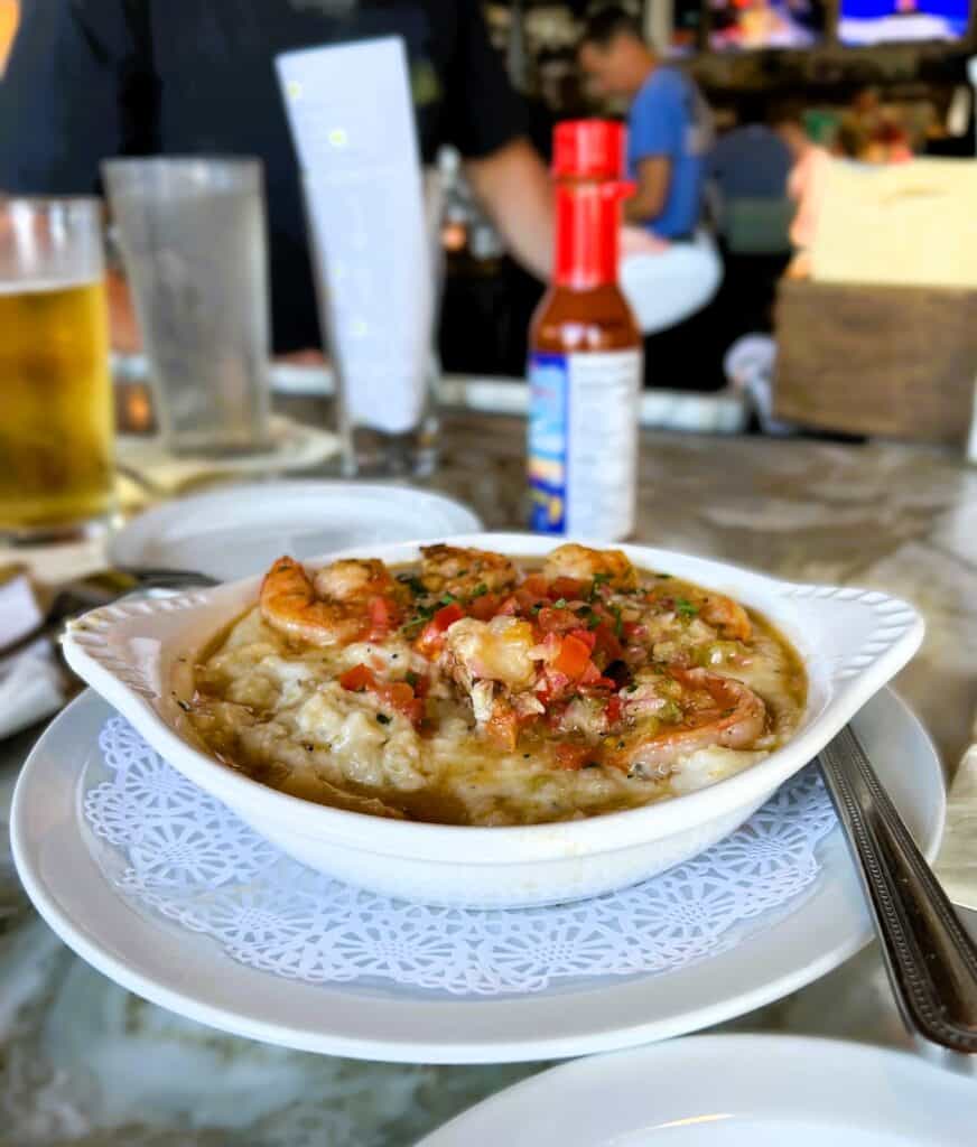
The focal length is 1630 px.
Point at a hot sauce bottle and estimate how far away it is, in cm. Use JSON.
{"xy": [584, 350], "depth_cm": 69.8}
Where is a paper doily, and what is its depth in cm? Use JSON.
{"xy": [410, 935], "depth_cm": 44.7}
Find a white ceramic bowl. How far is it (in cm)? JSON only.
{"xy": [494, 855], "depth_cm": 42.3}
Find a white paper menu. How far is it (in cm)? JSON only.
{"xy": [364, 223], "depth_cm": 81.1}
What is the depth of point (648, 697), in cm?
48.4
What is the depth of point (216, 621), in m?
0.548
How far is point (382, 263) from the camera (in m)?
0.820
